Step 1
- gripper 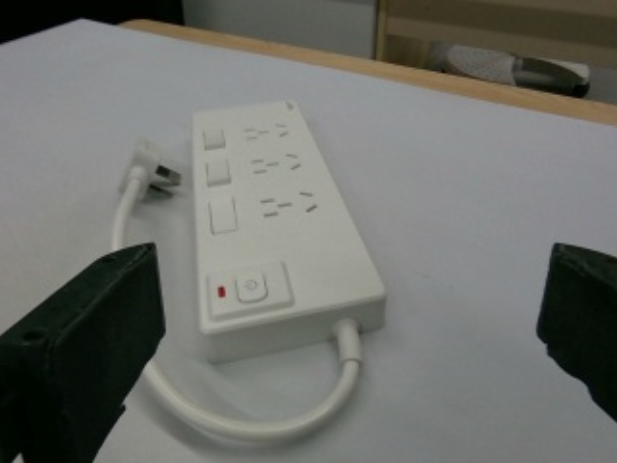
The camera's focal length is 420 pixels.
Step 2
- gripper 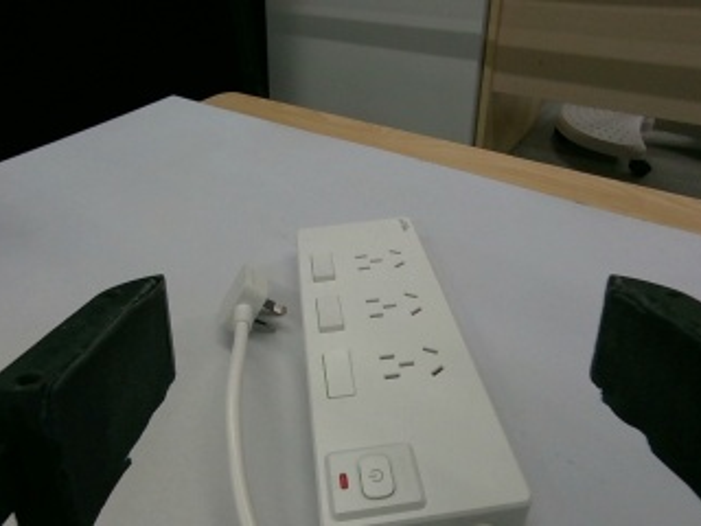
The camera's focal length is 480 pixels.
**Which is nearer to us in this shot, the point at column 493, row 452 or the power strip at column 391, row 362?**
The point at column 493, row 452

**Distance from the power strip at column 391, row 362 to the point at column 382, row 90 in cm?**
About 152.3 cm

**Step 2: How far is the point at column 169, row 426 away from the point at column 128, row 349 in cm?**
About 19.5 cm

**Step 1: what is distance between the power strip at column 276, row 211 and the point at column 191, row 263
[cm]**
About 5.8 cm

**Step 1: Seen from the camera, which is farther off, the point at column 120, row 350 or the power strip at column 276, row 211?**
The power strip at column 276, row 211

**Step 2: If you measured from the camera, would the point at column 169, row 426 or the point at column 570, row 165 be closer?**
The point at column 169, row 426

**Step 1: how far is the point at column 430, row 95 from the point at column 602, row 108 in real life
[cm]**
About 17.4 cm

